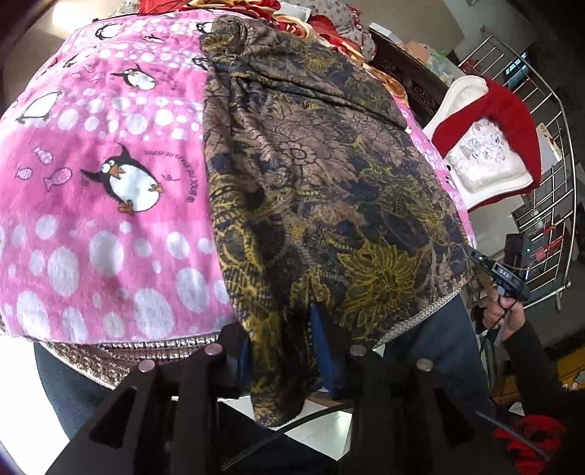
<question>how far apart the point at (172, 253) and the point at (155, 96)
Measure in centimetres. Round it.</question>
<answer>15 cm</answer>
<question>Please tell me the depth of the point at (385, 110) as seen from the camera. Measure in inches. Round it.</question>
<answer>13 in</answer>
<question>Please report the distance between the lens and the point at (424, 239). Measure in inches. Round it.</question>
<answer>8 in</answer>
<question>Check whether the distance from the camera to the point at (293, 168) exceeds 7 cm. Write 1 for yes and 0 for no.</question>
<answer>1</answer>
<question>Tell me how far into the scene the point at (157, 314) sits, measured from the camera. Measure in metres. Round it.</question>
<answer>0.09 m</answer>
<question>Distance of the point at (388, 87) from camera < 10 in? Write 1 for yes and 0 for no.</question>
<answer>0</answer>
